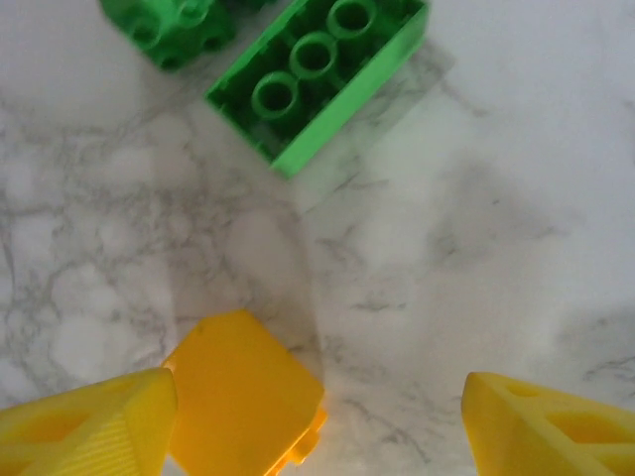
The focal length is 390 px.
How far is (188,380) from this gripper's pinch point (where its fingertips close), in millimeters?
33

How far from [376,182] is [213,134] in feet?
0.20

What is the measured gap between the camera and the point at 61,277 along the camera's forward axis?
141mm

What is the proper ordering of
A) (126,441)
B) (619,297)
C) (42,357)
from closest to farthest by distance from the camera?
(126,441), (619,297), (42,357)

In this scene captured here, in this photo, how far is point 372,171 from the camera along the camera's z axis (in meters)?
0.13

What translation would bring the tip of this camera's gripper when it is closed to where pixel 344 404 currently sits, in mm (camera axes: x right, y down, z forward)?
(8, 15, 30)

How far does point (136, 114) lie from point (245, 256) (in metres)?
0.07

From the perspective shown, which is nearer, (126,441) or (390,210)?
(126,441)

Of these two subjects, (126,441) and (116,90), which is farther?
(116,90)

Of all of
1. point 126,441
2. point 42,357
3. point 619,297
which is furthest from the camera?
point 42,357

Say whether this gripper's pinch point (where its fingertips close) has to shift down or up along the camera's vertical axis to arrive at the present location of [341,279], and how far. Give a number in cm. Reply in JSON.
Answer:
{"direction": "up", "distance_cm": 2.4}

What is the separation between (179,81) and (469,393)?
137 mm

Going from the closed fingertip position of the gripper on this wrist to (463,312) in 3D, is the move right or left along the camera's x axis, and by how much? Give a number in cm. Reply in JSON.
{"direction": "right", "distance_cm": 4.5}

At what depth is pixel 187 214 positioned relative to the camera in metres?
0.14

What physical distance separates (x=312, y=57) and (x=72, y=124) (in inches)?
3.80

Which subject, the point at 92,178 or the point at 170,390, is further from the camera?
the point at 92,178

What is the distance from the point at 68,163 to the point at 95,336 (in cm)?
6.5

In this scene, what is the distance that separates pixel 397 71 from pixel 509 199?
2.19 inches

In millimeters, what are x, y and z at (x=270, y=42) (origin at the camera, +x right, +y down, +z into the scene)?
(-14, -60, 116)

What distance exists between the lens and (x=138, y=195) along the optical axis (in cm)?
14.0

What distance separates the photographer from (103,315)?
13.7cm

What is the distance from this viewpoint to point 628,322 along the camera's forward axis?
11.4 cm

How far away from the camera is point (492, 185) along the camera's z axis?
0.403 ft

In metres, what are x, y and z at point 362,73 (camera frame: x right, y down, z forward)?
(0.013, -0.046, 0.108)

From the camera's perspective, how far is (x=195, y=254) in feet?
0.44

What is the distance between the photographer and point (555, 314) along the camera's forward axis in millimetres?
117

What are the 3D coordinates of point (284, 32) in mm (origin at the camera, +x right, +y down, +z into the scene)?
(-10, -63, 117)
